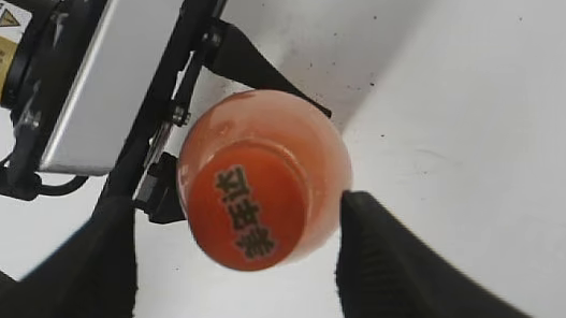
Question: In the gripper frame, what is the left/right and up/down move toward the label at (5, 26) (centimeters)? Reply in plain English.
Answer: 9.2 centimetres left and 2.1 centimetres up should do it.

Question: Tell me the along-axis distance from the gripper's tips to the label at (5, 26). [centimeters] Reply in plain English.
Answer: About 11.5 centimetres along the axis.

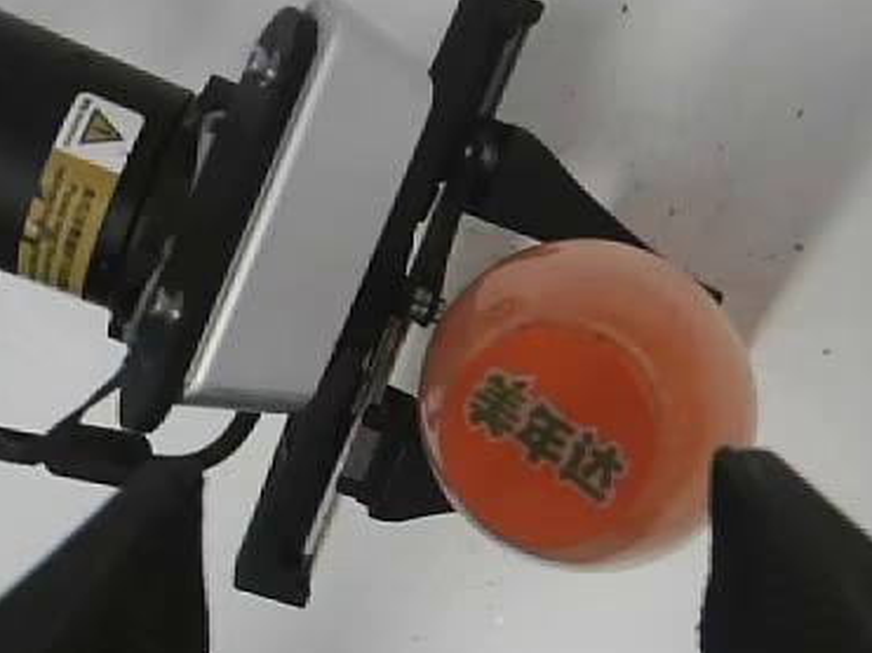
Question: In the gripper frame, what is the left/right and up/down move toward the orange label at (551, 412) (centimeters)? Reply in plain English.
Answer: 1.2 centimetres right and 0.1 centimetres up should do it.

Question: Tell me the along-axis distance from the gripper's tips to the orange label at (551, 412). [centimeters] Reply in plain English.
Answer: About 2.7 centimetres along the axis.

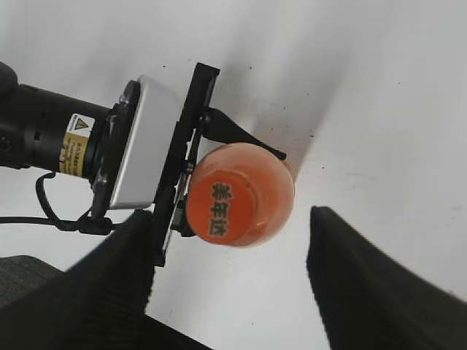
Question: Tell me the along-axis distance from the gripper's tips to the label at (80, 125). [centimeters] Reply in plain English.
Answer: About 13.4 centimetres along the axis.

